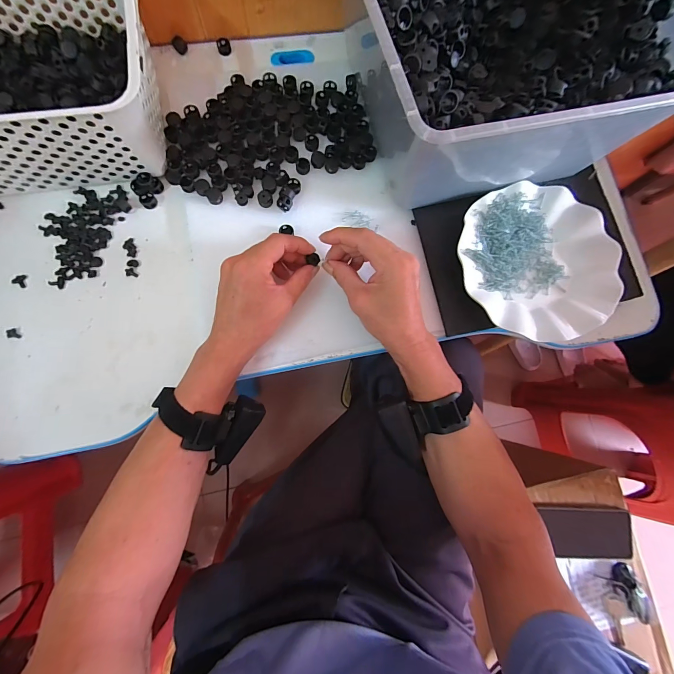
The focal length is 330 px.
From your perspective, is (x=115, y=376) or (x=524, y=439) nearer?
(x=115, y=376)

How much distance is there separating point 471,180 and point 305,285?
0.744ft

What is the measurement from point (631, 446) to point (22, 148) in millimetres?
1485

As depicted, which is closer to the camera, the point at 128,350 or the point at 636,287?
the point at 128,350

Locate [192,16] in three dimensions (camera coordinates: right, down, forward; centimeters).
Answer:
(-17.9, -39.7, 41.2)

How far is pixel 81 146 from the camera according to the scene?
1.061 ft

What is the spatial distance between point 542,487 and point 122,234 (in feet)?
2.37

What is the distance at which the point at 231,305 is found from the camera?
1.015ft

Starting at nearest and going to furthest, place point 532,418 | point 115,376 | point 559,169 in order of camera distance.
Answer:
point 115,376
point 559,169
point 532,418

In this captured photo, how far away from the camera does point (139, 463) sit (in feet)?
0.94

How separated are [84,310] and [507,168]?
499mm

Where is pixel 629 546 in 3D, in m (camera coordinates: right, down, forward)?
(0.478, 0.343, 0.542)

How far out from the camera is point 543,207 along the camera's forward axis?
0.39 m

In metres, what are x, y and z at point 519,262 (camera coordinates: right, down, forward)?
(0.210, -0.086, 0.382)

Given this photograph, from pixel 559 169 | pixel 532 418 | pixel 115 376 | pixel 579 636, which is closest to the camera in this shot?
pixel 579 636

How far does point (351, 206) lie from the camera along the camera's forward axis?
1.310 feet

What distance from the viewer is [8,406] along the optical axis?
346mm

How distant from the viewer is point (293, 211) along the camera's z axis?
1.282ft

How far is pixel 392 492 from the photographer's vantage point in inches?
17.07

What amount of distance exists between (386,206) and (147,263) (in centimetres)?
28.8

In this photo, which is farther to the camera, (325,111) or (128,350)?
(325,111)

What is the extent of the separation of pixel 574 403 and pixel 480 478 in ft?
2.25

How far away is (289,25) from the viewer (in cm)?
44.0
